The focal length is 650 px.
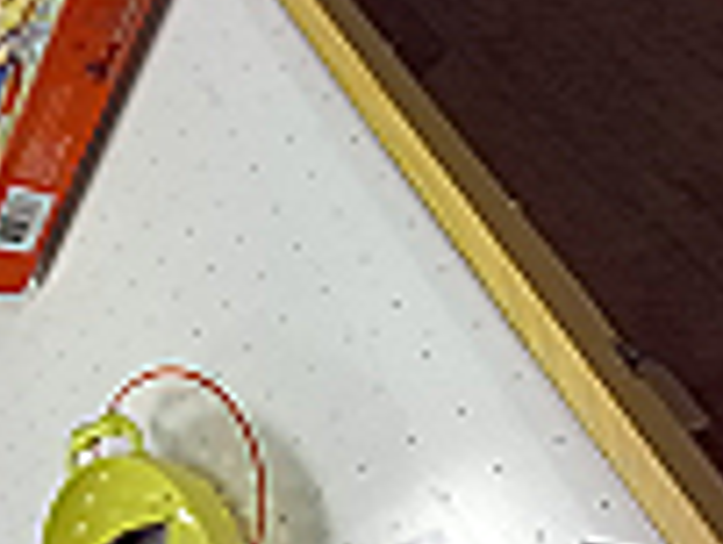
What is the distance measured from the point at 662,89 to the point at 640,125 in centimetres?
5.5

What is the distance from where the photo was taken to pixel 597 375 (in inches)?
8.94

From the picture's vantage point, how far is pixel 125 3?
0.34m

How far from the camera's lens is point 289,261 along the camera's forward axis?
1.013 ft

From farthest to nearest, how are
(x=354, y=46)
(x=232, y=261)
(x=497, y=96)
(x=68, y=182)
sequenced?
1. (x=497, y=96)
2. (x=68, y=182)
3. (x=232, y=261)
4. (x=354, y=46)

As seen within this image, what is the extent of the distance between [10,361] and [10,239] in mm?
101

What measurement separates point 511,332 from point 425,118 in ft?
0.34

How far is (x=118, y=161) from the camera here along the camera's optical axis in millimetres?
378

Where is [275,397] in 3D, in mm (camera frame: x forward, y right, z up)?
(305, -41, -60)

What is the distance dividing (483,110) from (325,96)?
0.85m

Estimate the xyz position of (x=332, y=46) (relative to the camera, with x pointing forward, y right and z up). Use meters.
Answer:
(0.289, -0.013, 0.101)

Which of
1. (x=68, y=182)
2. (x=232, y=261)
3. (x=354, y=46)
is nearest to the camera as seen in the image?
(x=354, y=46)

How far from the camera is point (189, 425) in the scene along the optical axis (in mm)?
329

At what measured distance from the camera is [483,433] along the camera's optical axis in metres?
0.26

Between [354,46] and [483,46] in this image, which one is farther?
[483,46]

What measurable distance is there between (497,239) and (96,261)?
0.25m

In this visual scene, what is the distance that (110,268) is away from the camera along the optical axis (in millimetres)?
372

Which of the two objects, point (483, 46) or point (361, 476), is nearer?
point (361, 476)

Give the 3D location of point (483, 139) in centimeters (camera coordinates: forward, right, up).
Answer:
(109.9, 19.5, 21.8)

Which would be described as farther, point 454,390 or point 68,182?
point 68,182

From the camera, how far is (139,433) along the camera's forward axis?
0.931 ft

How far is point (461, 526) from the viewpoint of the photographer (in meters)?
0.26

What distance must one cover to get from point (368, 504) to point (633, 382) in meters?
0.12
